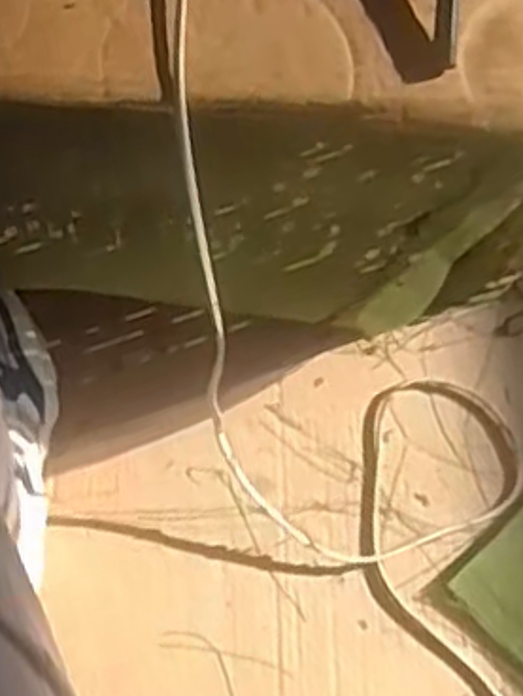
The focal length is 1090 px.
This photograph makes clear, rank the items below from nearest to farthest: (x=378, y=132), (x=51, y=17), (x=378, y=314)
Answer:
(x=51, y=17) < (x=378, y=132) < (x=378, y=314)

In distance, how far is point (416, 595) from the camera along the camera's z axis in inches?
31.58

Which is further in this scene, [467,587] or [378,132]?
[467,587]

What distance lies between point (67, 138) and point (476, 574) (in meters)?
0.444

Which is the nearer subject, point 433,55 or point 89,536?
point 433,55

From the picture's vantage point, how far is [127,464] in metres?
0.795

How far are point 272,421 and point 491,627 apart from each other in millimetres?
203

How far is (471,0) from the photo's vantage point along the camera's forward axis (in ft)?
1.768

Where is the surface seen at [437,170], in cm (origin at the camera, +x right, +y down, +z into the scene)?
(11.0, -11.2, 68.8)

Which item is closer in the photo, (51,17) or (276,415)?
(51,17)

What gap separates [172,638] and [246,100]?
0.410m

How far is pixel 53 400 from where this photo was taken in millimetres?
778

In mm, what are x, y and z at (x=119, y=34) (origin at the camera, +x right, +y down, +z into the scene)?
(-69, -154, 517)

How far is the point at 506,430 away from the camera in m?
0.840

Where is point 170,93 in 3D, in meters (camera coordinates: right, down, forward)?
(-0.043, -0.122, 0.510)

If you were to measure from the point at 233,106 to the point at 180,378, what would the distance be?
0.336 m

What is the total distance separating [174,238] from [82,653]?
0.292 meters

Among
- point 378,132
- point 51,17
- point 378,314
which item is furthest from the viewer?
point 378,314

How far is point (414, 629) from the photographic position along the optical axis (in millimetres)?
800

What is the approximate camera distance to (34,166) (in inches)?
23.88

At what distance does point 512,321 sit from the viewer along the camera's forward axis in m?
0.866

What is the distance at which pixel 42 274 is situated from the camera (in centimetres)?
80.8

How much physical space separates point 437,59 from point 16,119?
0.694 feet
